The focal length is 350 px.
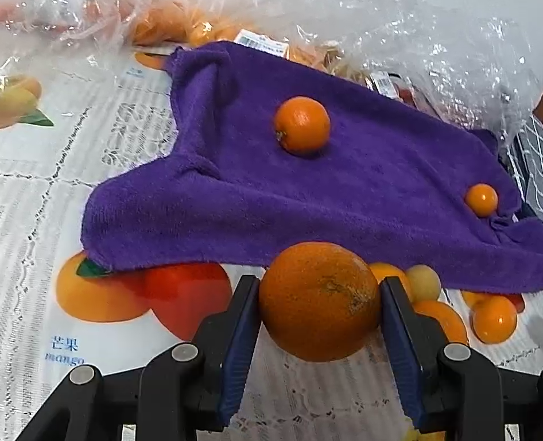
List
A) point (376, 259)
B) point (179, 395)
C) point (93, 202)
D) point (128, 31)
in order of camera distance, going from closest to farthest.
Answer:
point (179, 395) → point (93, 202) → point (376, 259) → point (128, 31)

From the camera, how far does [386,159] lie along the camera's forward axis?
309mm

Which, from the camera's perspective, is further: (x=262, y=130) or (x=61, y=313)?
(x=262, y=130)

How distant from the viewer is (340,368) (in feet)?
0.51

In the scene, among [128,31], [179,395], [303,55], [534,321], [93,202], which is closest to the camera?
[179,395]

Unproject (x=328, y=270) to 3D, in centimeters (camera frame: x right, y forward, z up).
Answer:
(1.7, 10.8, -1.6)

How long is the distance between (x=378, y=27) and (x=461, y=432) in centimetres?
45.3

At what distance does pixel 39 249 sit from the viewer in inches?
5.53

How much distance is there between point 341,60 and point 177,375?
0.39 m

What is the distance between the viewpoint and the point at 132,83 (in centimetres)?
26.3

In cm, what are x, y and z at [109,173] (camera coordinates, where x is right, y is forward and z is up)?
(-9.5, 19.0, 2.6)

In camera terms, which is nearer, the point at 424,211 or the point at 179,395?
the point at 179,395

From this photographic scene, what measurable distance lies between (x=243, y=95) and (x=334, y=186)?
12.1cm

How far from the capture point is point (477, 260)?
207mm

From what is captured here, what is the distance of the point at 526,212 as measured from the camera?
29.6 cm

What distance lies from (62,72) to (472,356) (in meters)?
0.32

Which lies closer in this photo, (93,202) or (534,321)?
(93,202)

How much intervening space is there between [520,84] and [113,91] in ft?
1.54

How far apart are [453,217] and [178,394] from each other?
0.28 m

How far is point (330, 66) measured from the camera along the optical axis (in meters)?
0.38

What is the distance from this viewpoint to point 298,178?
0.788ft

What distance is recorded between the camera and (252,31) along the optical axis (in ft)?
1.15

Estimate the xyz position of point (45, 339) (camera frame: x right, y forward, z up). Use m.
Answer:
(-0.093, 0.116, -0.049)
